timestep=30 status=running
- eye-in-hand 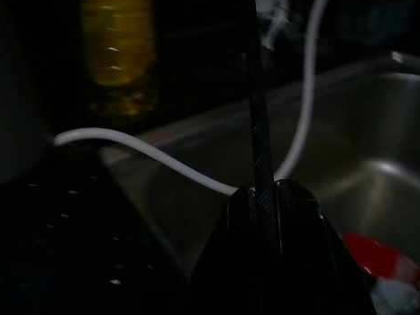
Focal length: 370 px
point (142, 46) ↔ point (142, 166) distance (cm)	12.5
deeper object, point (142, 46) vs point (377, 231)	point (377, 231)
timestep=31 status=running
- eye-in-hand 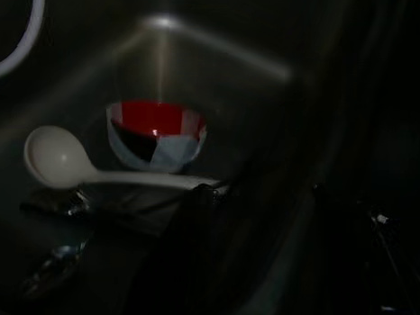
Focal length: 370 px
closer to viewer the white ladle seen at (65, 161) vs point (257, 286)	point (257, 286)
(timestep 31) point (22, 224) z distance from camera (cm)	37.5
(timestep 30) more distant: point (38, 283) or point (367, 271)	point (367, 271)
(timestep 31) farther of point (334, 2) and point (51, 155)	point (334, 2)
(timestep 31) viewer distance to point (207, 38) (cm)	57.9
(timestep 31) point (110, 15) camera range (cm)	51.6
